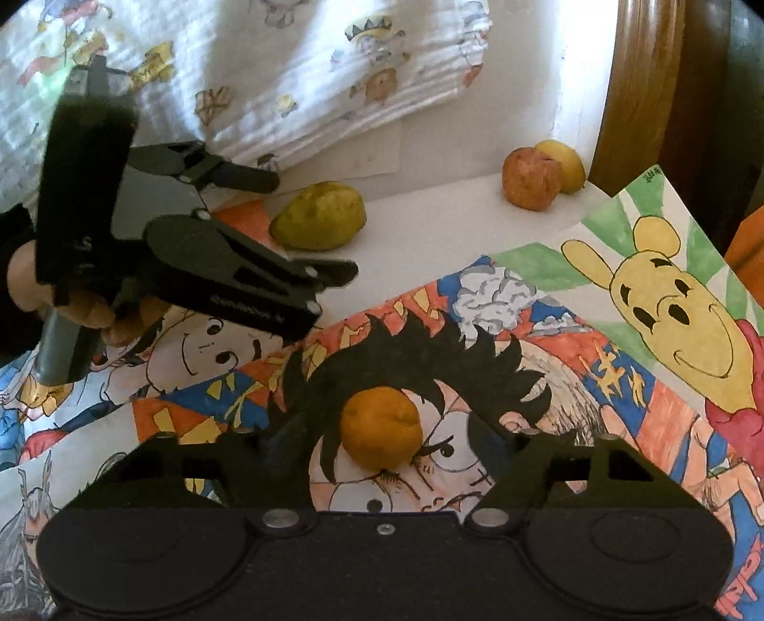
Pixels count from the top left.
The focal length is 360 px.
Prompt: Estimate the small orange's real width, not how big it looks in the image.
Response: Around 37 mm

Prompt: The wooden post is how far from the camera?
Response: Around 224 mm

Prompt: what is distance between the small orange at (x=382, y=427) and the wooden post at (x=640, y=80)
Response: Around 398 mm

